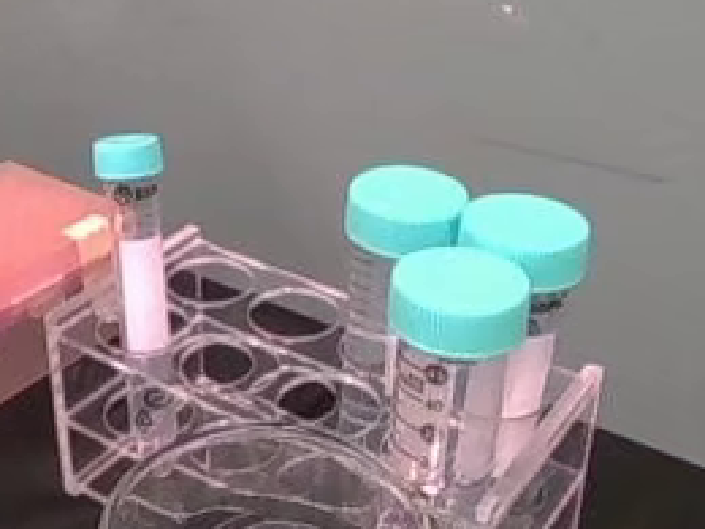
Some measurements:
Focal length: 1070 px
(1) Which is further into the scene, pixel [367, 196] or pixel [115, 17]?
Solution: Pixel [115, 17]
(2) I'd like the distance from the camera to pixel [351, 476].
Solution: 0.154 metres
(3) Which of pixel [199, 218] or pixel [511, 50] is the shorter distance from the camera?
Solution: Pixel [511, 50]
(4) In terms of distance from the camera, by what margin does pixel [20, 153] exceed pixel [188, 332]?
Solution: 0.631 metres
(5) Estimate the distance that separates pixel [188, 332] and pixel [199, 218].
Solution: 0.547 metres
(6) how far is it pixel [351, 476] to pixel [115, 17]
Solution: 0.747 metres
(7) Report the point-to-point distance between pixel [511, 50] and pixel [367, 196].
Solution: 0.397 metres
